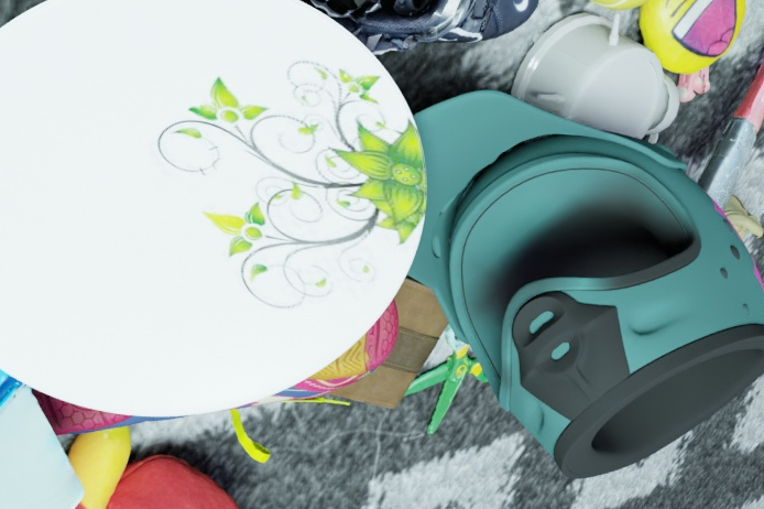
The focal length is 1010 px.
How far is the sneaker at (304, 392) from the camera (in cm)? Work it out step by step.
Edges: (51, 427), (397, 339)
Physical size across the line of sight: about 20.7 cm
Size in pixels = sqrt((397 - 51)^2 + (427 - 339)^2) = 357 px
Depth = focal length * physical size / size in pixels = 1010 * 20.7 / 357 = 58.6 cm
